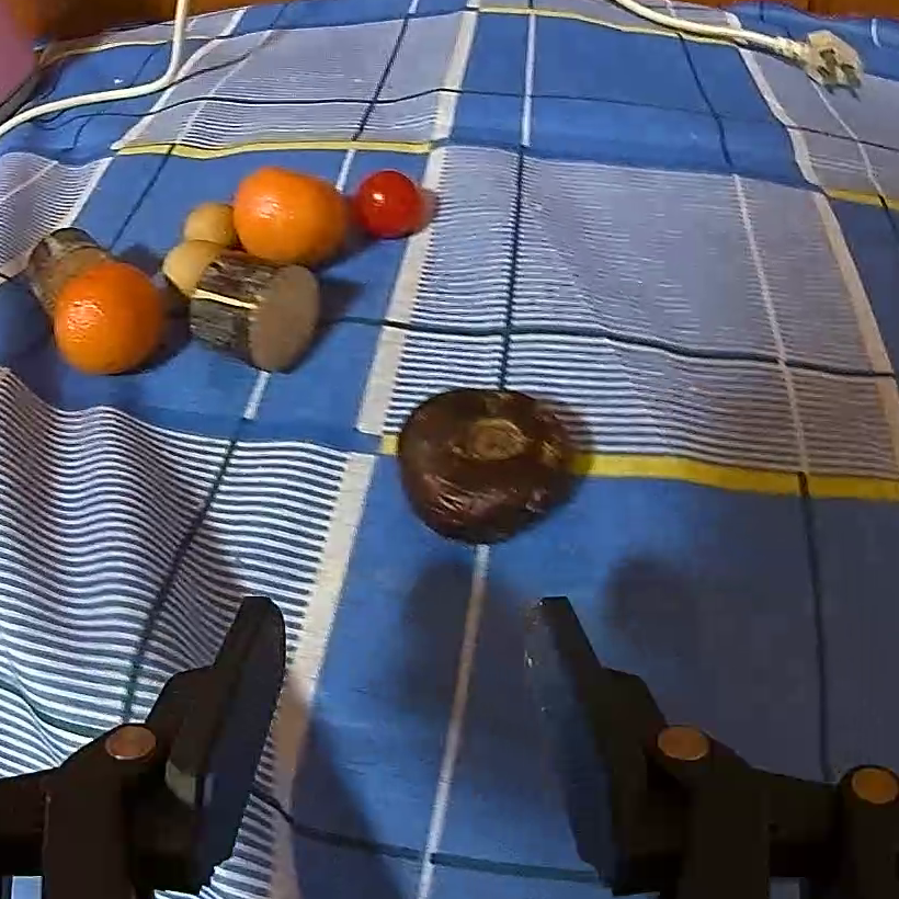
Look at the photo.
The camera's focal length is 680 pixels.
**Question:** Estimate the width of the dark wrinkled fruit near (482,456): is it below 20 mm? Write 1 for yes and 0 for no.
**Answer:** 0

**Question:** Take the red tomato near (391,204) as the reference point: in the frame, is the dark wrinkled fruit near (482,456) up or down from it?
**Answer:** Down.

